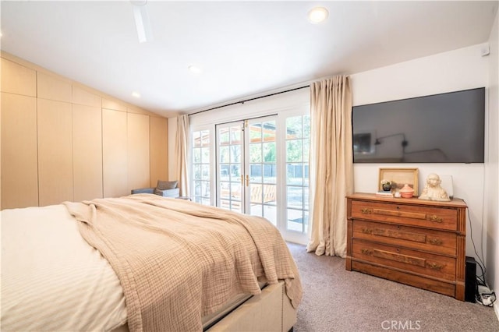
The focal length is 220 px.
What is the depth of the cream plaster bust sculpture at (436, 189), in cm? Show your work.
Edges: (419, 197), (449, 197)
True size ≈ 30.4 cm
Size in pixels = 449 - 419 = 30 px
Distance = focal length · true size / size in pixels = 220 · 30.4 / 30 = 222.9 cm
